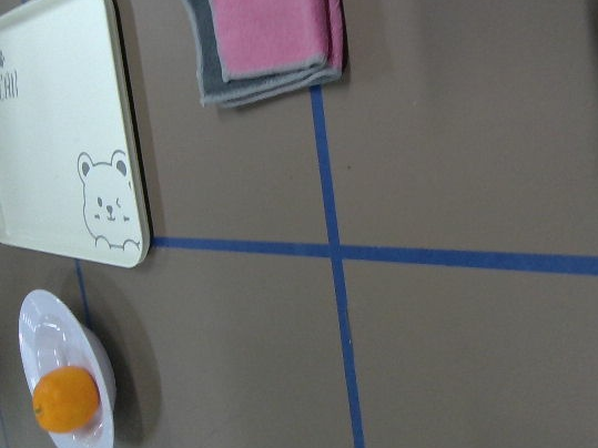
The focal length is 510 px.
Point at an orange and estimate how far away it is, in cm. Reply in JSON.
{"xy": [64, 398], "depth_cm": 57.7}
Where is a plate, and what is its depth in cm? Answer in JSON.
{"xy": [56, 340], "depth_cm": 63.3}
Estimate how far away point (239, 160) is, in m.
0.395
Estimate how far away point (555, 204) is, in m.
0.259
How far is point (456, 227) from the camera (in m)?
0.294
